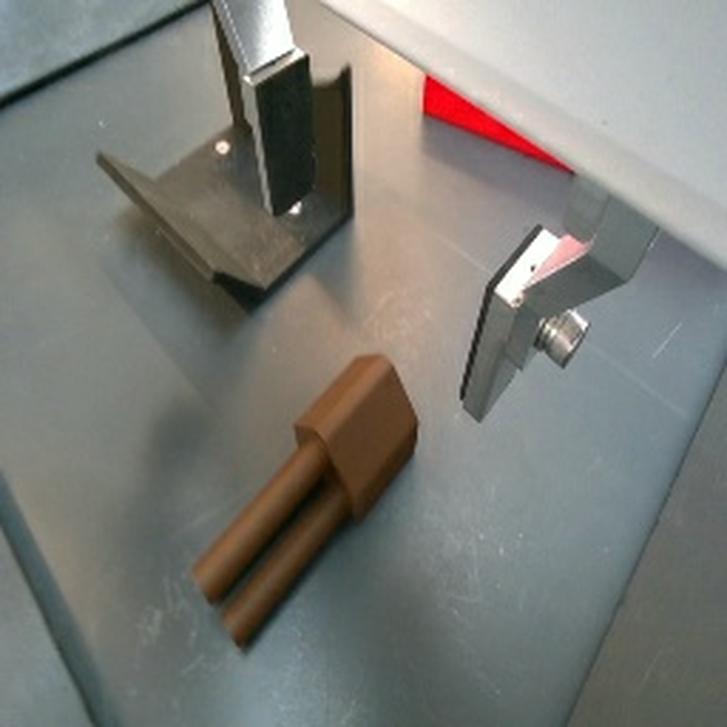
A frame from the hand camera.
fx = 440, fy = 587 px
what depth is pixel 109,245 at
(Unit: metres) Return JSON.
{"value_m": 0.285}
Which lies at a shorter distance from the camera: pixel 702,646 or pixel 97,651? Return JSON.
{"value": "pixel 702,646"}
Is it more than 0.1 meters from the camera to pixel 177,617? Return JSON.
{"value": true}
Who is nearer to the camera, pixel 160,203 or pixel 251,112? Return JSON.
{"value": "pixel 251,112"}
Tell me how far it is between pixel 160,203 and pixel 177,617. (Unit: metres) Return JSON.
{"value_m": 0.174}
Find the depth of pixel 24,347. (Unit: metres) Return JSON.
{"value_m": 0.248}
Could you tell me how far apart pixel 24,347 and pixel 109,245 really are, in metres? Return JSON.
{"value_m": 0.069}
